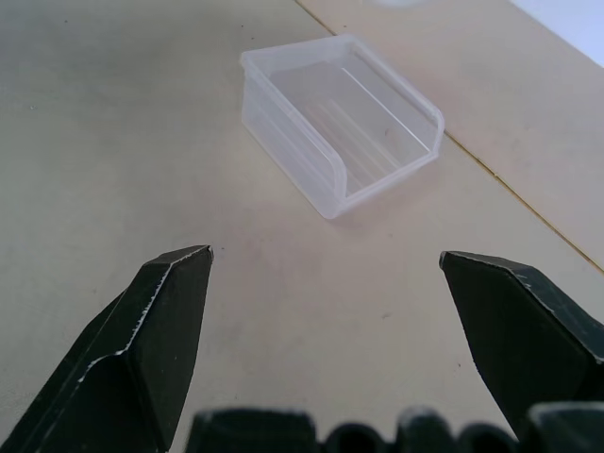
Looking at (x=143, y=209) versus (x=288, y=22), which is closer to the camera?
(x=143, y=209)

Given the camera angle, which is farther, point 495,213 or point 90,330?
point 495,213

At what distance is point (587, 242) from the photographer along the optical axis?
28.6cm

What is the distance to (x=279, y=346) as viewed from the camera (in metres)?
0.16

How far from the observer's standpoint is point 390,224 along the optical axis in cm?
23.1

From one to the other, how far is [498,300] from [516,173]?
11.04 inches

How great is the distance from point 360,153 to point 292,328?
0.14 metres

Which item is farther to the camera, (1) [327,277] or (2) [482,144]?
(2) [482,144]

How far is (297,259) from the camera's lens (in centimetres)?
19.5

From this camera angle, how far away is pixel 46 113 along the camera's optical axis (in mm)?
197

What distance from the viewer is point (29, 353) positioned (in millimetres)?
134

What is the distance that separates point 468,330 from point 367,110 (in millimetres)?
219

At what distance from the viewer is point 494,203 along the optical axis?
0.28 meters

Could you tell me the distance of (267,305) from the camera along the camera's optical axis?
0.569ft

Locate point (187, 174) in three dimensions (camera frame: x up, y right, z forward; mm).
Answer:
(29, -60, 204)

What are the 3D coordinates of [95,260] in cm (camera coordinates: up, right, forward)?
(-1.5, -8.7, 16.1)

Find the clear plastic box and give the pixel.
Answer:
[344,124]

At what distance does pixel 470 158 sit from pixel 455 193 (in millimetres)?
53
